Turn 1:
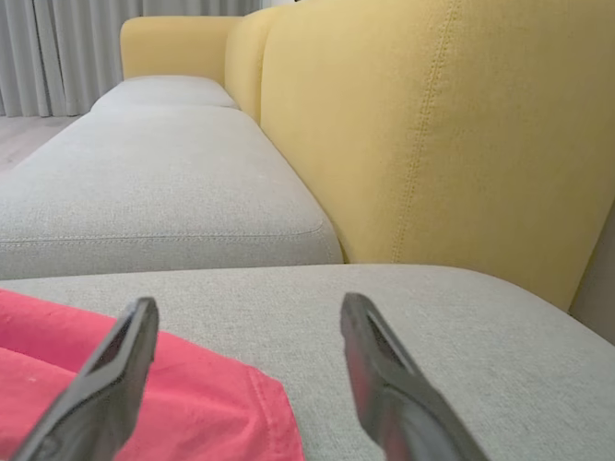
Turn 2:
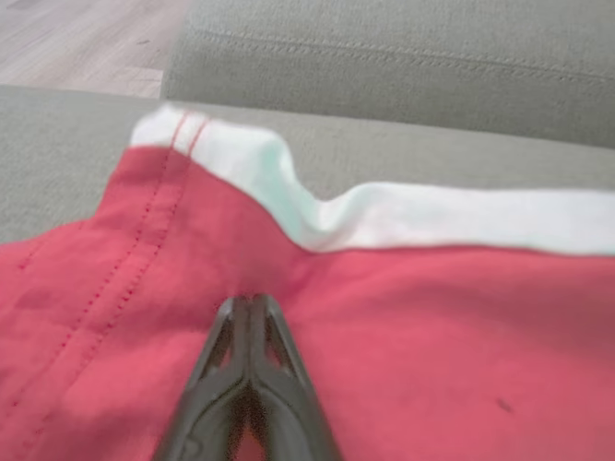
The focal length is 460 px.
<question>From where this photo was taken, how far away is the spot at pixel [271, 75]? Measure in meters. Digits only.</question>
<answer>0.391</answer>
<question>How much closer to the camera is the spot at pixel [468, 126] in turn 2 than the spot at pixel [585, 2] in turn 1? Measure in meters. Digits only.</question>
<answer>0.148</answer>
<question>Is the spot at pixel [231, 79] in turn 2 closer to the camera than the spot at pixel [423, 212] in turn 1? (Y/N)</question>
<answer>Y</answer>
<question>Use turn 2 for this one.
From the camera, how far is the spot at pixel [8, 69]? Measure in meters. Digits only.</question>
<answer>1.065</answer>
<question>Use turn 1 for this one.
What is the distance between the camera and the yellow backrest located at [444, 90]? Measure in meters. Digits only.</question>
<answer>0.530</answer>
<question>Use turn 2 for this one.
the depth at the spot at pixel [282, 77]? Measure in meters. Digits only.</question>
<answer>0.390</answer>
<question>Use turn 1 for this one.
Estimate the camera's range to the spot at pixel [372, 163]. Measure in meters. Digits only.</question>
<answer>0.617</answer>
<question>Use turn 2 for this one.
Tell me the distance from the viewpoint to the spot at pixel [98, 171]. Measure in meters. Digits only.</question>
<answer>0.168</answer>
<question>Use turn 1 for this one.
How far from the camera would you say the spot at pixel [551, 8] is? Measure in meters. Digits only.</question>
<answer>0.517</answer>
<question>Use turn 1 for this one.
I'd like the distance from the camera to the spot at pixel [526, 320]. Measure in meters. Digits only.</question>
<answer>0.396</answer>
